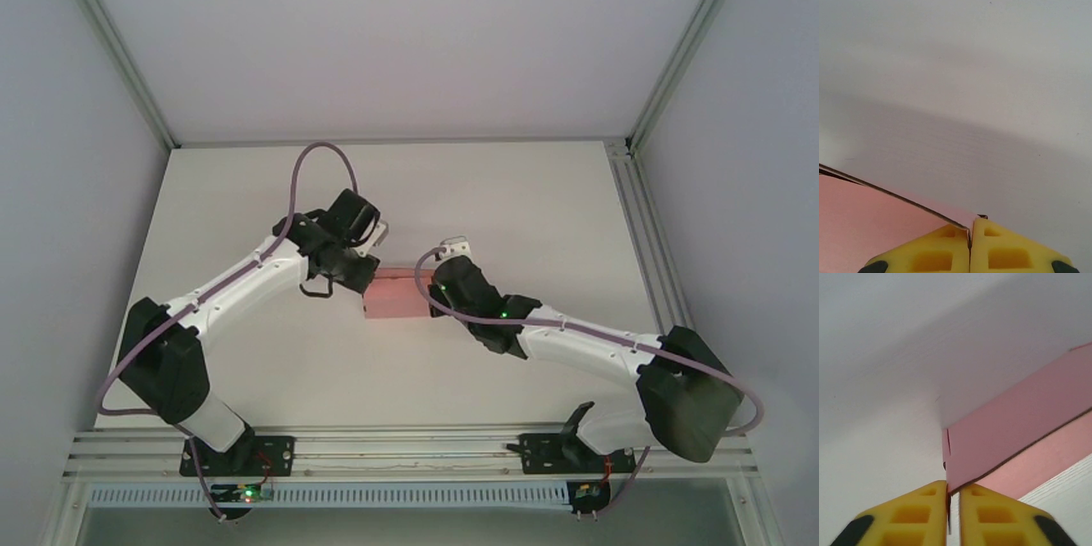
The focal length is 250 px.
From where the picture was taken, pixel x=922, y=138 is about 0.243 m away.
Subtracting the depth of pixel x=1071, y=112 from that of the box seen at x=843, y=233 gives -0.114 m.
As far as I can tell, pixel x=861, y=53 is 0.304 m from the camera.
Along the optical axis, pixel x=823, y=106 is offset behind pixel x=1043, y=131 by 0.043 m.
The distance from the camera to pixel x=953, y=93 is 0.262 m.
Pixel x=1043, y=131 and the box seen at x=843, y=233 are 0.181 m apart.
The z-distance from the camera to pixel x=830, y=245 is 0.124 m.
